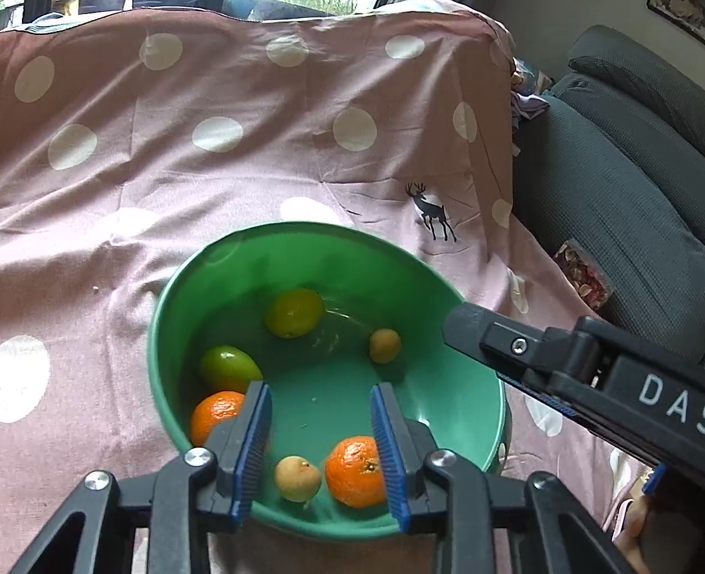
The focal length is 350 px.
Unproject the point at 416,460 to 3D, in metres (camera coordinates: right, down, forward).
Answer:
(0.016, 0.041, 0.074)

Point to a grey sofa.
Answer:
(634, 191)

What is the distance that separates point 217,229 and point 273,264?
0.351 feet

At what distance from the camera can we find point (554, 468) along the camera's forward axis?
0.260 metres

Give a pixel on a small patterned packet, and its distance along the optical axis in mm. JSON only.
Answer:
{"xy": [584, 276], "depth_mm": 477}

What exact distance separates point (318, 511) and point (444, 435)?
9.3cm

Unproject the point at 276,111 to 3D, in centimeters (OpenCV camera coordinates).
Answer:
(-10.4, -25.1, 44.0)

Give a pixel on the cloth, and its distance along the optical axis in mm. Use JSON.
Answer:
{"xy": [212, 163], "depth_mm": 377}

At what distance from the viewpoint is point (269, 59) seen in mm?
432

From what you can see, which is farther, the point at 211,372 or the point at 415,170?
the point at 415,170

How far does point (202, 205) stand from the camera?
0.326 m

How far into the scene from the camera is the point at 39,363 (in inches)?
6.32

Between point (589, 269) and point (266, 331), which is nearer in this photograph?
point (266, 331)

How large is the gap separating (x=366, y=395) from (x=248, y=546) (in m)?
0.135

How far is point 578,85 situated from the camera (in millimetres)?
656

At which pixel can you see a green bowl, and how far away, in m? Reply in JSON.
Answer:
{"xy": [223, 270], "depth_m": 0.212}

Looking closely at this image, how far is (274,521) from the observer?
10.3 centimetres

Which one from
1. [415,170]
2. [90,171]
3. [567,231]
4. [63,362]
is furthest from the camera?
[567,231]

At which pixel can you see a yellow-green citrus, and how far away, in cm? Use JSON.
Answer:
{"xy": [293, 312], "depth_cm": 24.4}

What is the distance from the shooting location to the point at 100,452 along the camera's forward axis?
138mm

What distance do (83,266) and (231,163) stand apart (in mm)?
240

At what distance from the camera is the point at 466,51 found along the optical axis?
1.526ft
